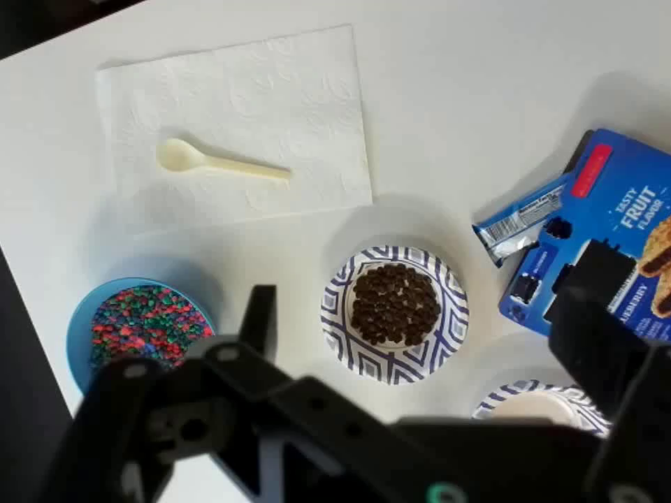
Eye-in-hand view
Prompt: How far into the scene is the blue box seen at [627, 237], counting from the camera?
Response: About 19.4 inches

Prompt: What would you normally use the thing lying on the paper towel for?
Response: Scooping or stirring food

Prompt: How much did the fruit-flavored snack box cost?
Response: Can't tell from the photo

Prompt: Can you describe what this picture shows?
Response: A black gripper hovers over a white table holding a small spoon on a paper towel, a bowl of colorful bits, a patterned bowl of brown pieces, another patterned bowl partly hidden, and a blue snack box with a wrapped bar.

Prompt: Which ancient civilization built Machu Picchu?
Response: The Inca

